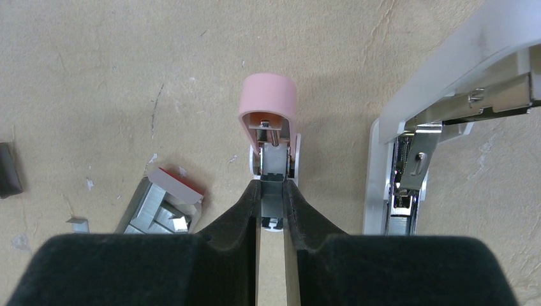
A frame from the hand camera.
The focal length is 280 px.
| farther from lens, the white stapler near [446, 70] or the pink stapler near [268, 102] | The pink stapler. |
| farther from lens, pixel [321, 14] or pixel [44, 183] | Pixel [44, 183]. |
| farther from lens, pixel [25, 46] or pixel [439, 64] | Pixel [25, 46]. |
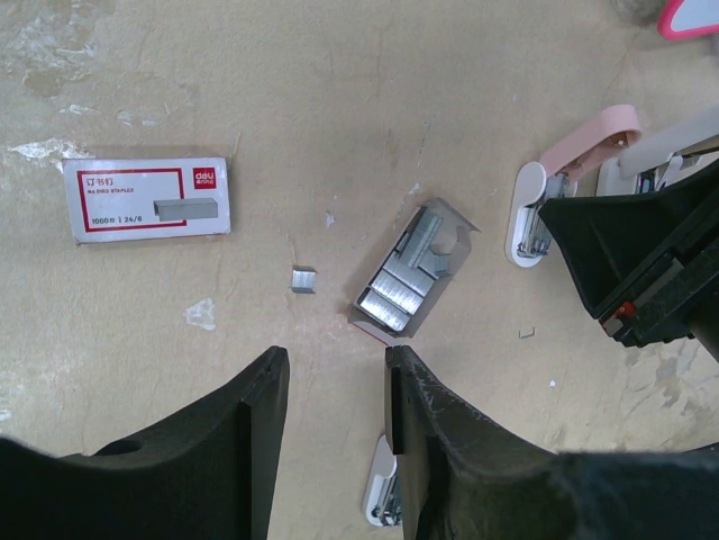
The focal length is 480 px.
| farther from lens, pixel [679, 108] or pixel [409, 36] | Pixel [679, 108]. |
